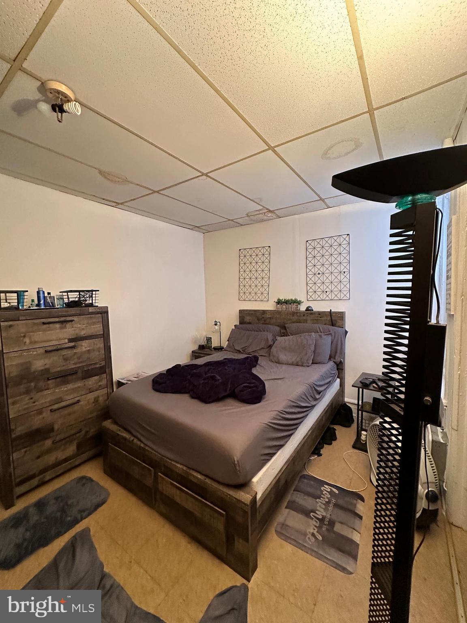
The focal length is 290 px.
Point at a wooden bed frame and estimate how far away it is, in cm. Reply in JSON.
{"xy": [205, 495], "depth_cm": 202.6}
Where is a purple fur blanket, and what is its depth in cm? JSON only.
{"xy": [213, 381], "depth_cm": 266.4}
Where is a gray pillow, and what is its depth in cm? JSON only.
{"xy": [323, 329], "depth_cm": 388.1}
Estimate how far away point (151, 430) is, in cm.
236.8
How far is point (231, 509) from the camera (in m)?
1.918
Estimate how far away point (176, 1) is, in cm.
142.9
